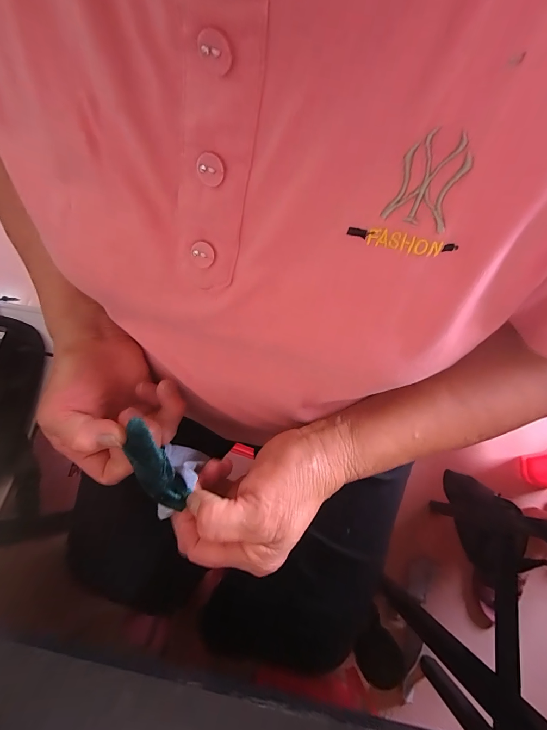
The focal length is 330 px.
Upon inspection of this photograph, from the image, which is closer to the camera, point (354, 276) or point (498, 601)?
point (354, 276)

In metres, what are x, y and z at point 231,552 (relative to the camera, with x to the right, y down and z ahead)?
(-0.026, 0.118, 0.206)

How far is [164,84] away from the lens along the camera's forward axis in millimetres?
126

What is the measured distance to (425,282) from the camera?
0.475ft

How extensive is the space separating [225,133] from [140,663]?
0.975 m

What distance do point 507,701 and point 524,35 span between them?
78.6 cm

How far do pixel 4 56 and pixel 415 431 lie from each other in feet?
0.949

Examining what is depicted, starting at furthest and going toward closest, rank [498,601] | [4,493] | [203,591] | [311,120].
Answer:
1. [203,591]
2. [498,601]
3. [4,493]
4. [311,120]

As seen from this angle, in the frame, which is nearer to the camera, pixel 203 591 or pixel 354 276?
pixel 354 276

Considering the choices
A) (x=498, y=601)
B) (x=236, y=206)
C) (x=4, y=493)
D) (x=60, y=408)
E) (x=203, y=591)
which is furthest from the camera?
(x=203, y=591)

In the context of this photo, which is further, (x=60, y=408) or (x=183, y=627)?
(x=183, y=627)

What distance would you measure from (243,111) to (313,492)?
0.201 metres

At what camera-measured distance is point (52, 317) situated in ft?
0.856

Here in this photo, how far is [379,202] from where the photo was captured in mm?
129

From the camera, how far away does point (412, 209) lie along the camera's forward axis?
0.426 feet

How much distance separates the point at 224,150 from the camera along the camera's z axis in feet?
0.437

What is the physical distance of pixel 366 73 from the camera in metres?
0.107

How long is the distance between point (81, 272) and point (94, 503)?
0.379 meters

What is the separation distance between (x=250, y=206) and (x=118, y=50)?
71mm

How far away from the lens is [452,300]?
0.492 ft

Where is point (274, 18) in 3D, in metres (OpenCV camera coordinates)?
(0.000, -0.107, 0.102)

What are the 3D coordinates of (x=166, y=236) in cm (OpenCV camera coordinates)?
(-5.3, -6.4, 16.4)

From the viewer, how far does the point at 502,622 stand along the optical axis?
565 mm
